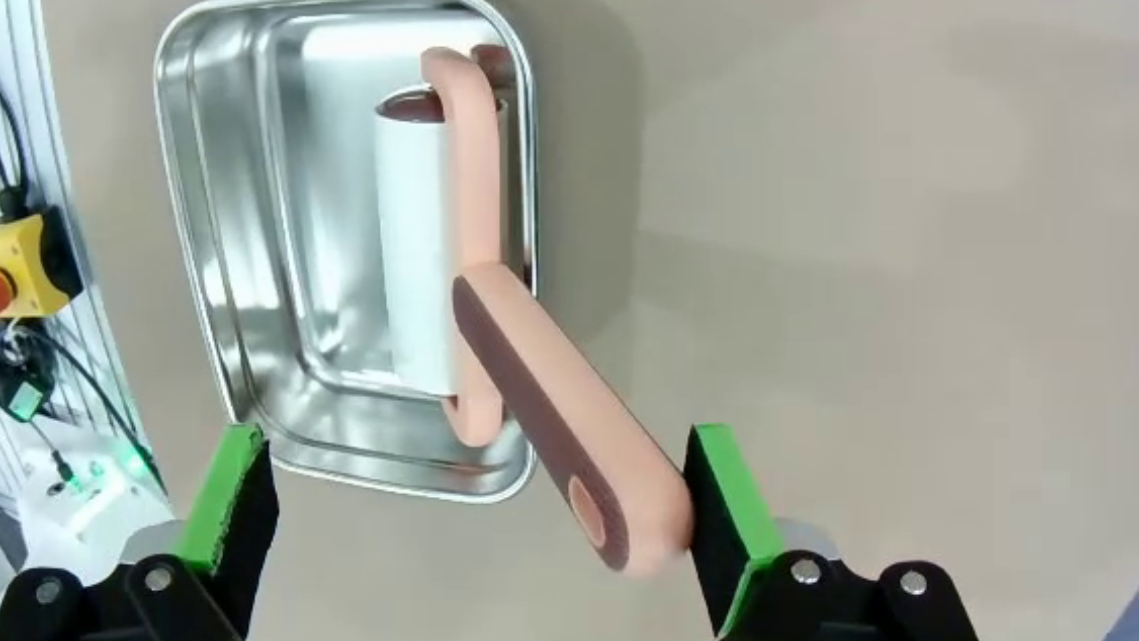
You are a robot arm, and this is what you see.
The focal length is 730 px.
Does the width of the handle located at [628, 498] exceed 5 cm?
no
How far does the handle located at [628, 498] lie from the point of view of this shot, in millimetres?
approximately 129 mm
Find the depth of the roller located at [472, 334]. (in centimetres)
approximately 20.2 cm
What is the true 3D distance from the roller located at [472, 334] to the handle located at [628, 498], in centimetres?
approximately 8.2 cm
